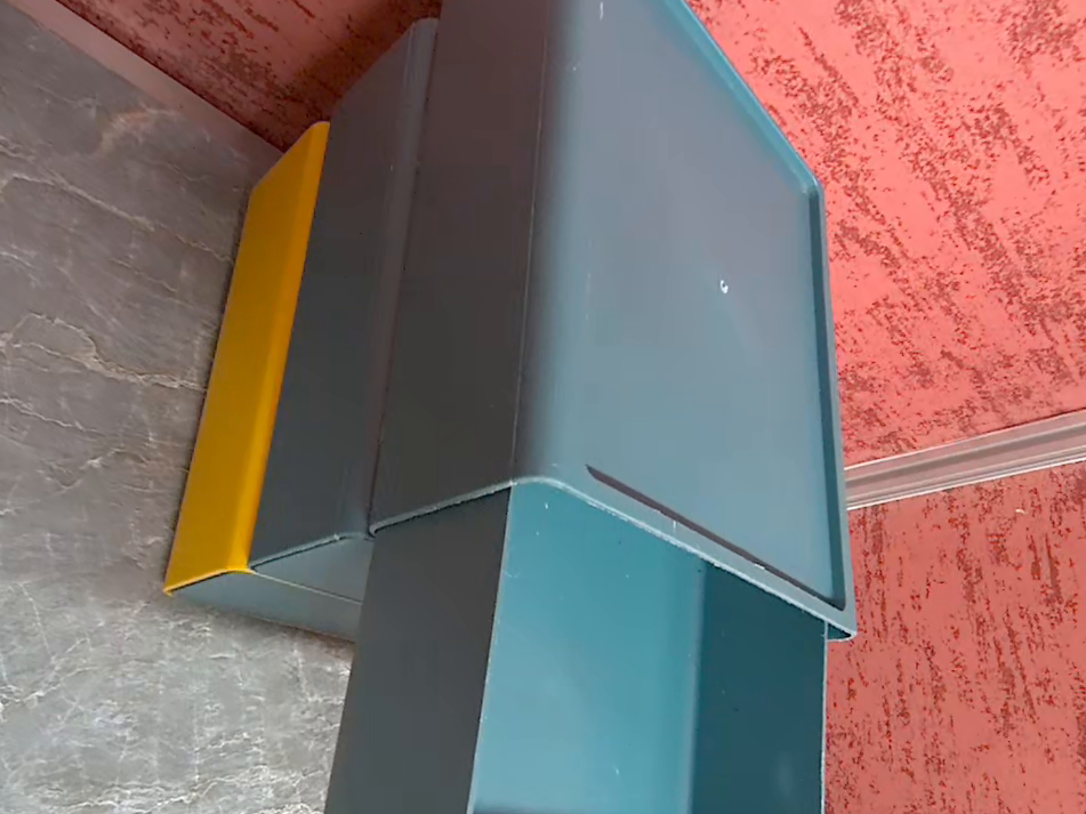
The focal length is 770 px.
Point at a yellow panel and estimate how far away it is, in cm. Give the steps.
Location: (248, 370)
Endpoints: (206, 579), (292, 146)
Span in pixels = √((292 - 206)² + (579 - 146)²) = 441 px
True span ≈ 19.5 cm
Depth = focal length × true span / span in pixels = 770 × 19.5 / 441 = 34.0 cm
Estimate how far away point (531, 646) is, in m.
0.272
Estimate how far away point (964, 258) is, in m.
0.505
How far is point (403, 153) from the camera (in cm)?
28.2
